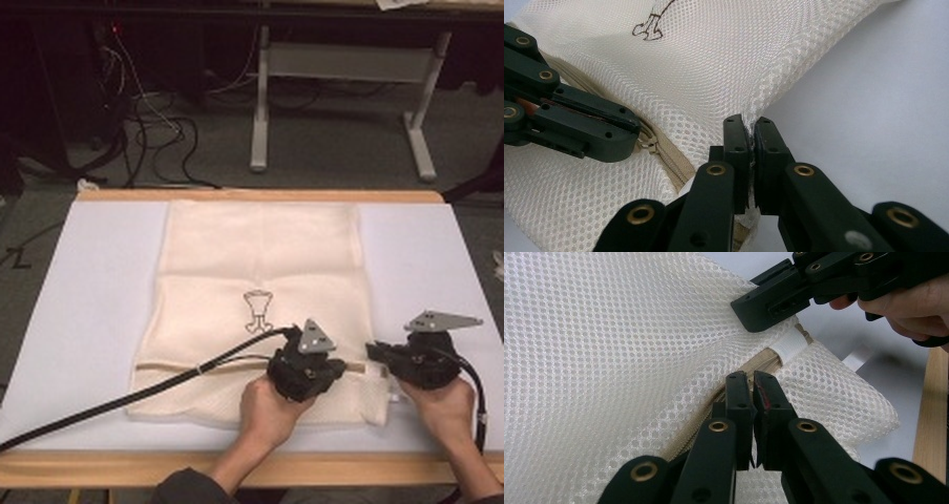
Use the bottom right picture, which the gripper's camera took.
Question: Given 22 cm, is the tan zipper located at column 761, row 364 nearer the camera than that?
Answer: yes

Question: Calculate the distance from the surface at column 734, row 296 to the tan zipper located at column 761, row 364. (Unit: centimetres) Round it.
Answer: 4 cm

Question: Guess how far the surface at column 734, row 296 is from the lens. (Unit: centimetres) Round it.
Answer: 14 cm

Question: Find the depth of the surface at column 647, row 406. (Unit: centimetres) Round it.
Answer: 11 cm

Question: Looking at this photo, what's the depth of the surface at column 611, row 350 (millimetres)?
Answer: 139 mm

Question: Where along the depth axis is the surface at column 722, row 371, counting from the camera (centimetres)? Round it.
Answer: 12 cm

